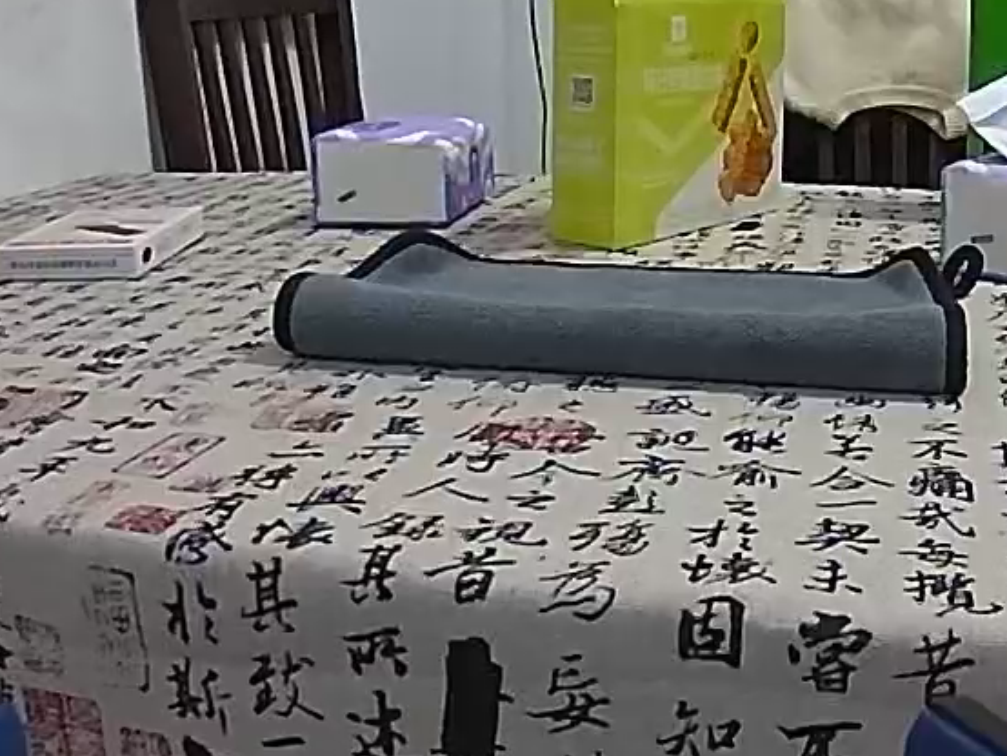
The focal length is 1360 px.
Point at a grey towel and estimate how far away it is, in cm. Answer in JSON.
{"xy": [422, 302], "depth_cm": 57.4}
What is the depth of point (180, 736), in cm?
41.6
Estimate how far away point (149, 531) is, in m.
0.407
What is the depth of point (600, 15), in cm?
77.8
